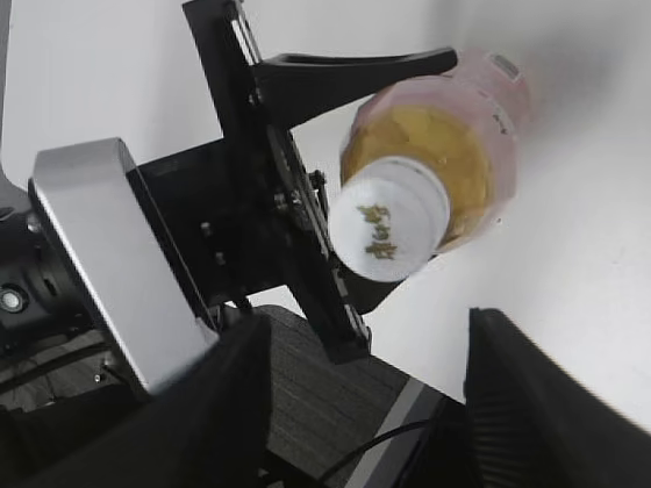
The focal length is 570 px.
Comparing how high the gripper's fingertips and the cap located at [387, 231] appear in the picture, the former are lower.
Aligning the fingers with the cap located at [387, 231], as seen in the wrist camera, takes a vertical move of 0.004 m up.
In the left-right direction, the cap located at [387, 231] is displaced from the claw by 0.006 m to the right.
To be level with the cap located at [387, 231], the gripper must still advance 0.052 m.
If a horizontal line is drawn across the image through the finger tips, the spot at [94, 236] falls above it.
